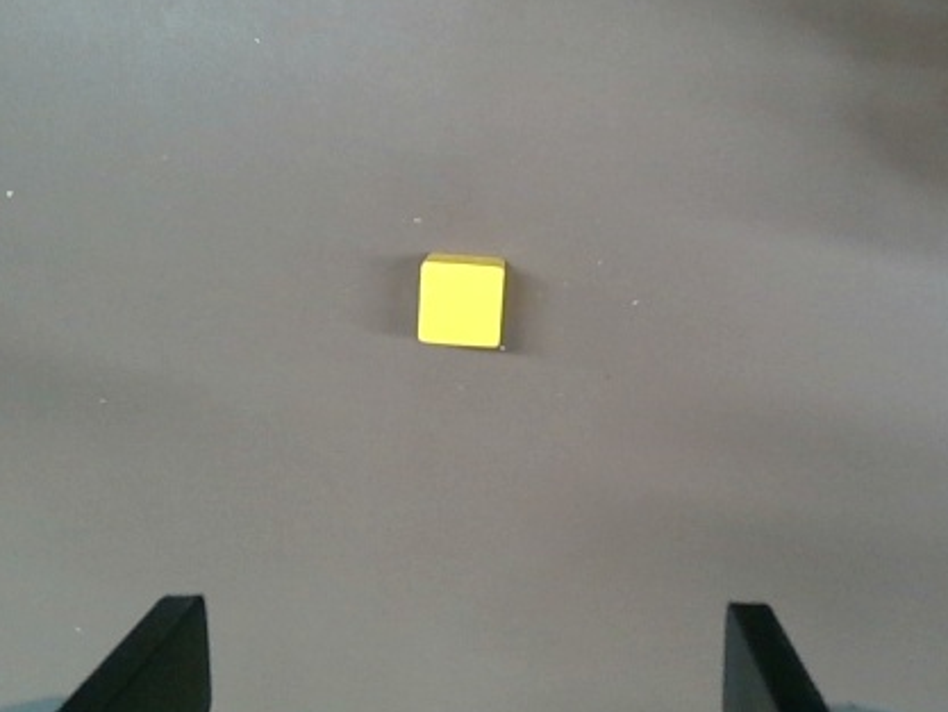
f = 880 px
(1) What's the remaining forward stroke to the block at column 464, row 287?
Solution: About 36.6 centimetres.
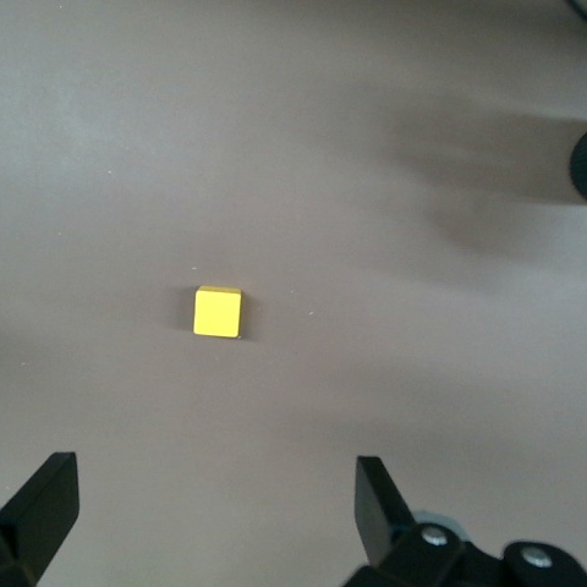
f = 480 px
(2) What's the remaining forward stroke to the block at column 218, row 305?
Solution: About 36.4 centimetres.
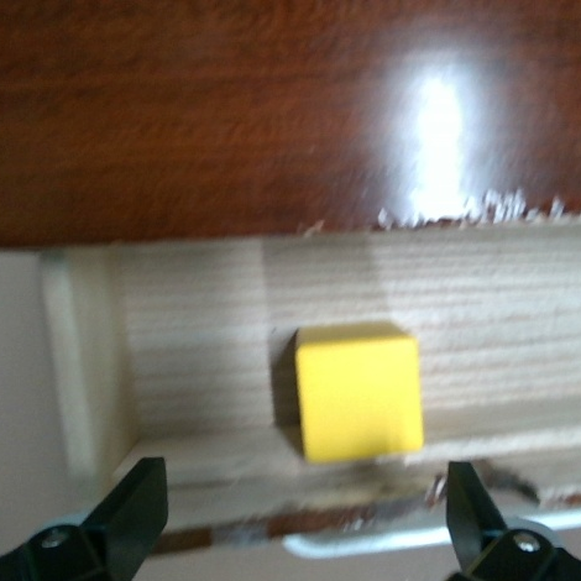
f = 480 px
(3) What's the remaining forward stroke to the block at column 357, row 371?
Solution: About 4.1 centimetres.
